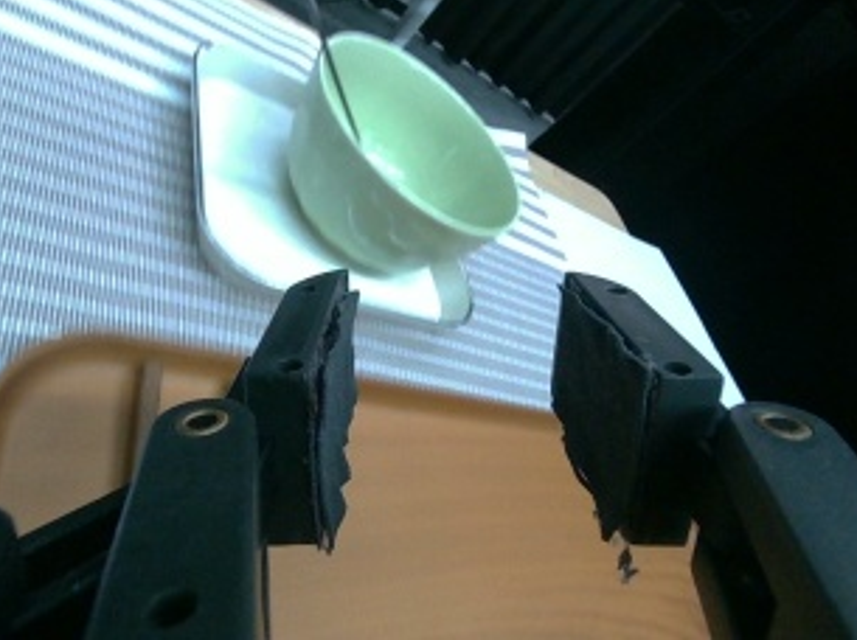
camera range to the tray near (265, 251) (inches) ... 11
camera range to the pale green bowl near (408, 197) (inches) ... 10
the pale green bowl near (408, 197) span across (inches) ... 4
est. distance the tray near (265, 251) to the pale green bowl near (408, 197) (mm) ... 72
